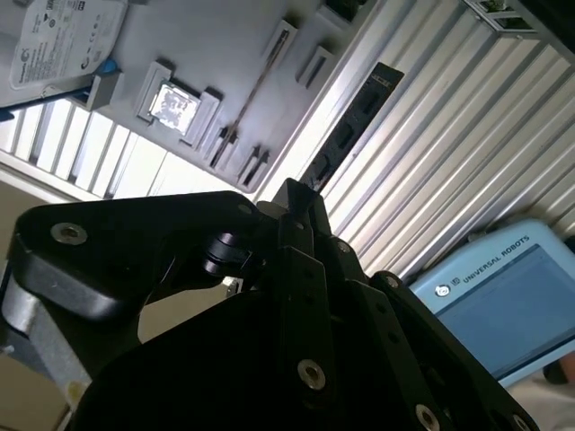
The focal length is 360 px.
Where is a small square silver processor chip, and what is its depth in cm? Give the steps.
Pixel: (174, 107)
Edges: (155, 98), (193, 117)
Size in the image = √((193 − 155)² + (117 − 98)²) = 42 px
Actual size ≈ 3.6 cm
Depth = focal length × actual size / size in the image = 360 × 3.6 / 42 = 30.9 cm
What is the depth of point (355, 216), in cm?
39.1
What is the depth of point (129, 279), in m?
0.069
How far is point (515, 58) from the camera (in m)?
0.313
